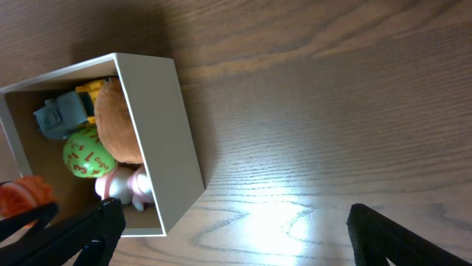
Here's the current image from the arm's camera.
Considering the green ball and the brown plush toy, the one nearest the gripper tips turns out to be the brown plush toy.
